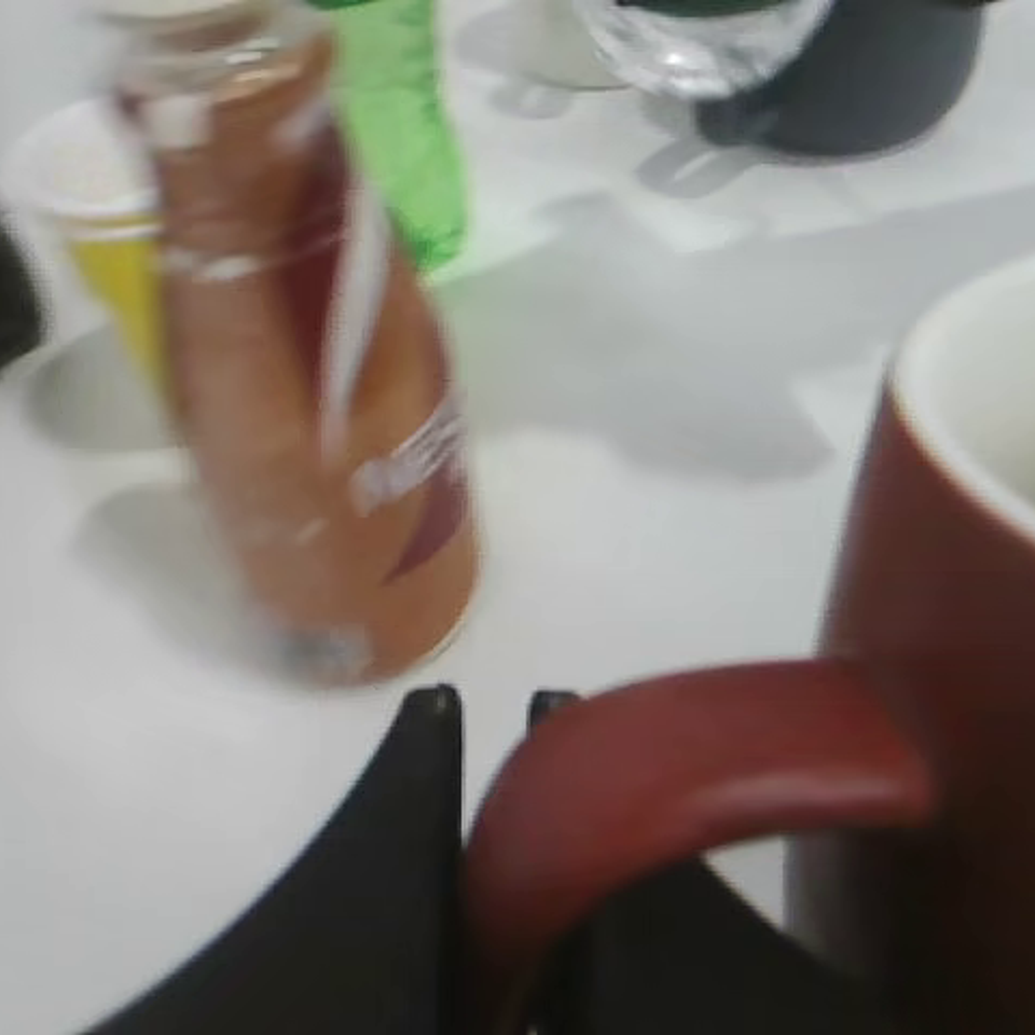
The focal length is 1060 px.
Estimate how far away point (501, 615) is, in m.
0.24
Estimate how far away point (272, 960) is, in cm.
6.8
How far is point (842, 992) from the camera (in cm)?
6.5
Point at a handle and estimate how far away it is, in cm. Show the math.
Location: (652, 775)
Opposite edges: (464, 906), (874, 698)
Size in pixels = sqrt((874 - 464)**2 + (906 - 698)**2) = 460 px
Actual size ~ 3.3 cm
Distance = focal length * actual size / size in pixels = 1060 * 3.3 / 460 = 7.6 cm
